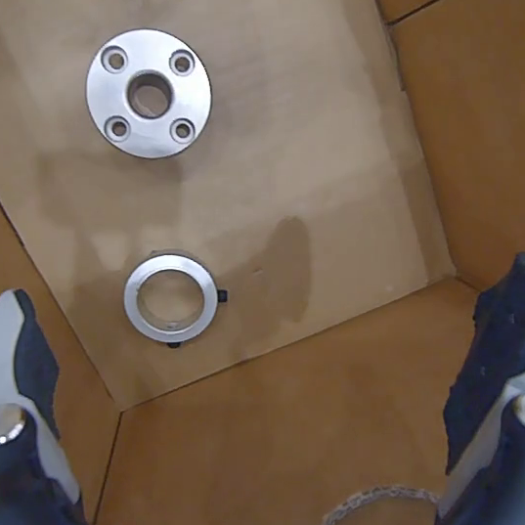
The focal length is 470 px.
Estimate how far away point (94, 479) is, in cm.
21.7
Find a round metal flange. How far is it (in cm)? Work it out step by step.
Pixel: (147, 82)
Opposite edges: (148, 28), (148, 157)
Apparent size = 157 − 28 = 129 px
Physical size ≈ 5.6 cm
Distance from the camera = focal length × physical size ÷ apparent size = 470 × 5.6 ÷ 129 = 20.4 cm
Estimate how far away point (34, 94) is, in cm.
22.1
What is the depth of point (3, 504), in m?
0.069
